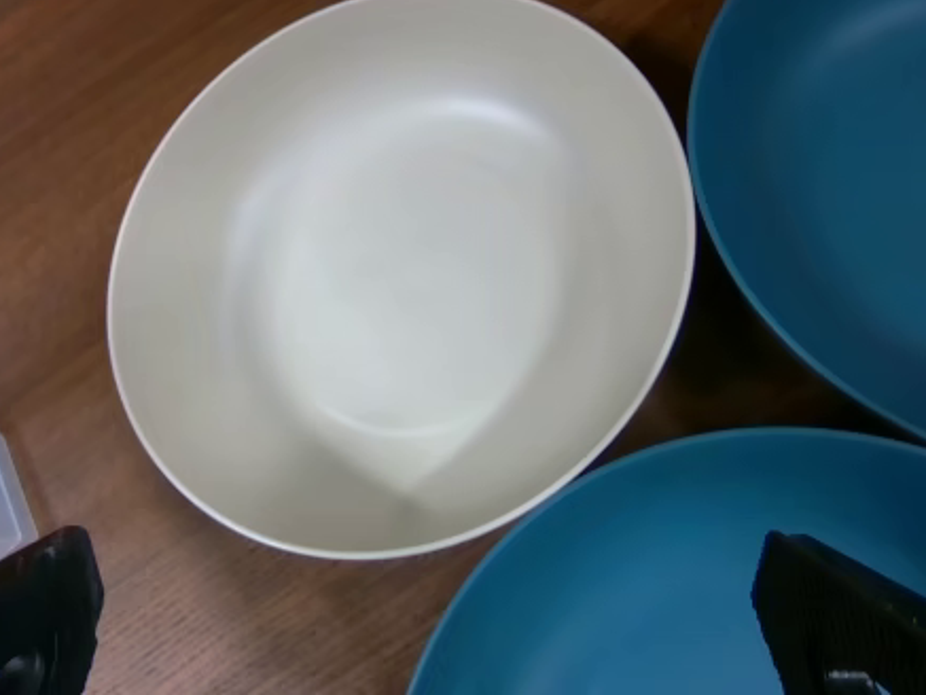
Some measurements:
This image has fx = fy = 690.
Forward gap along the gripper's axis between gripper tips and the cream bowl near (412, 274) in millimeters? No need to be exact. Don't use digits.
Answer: One hundred eighty-two millimetres.
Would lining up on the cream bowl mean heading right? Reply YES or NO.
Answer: NO.
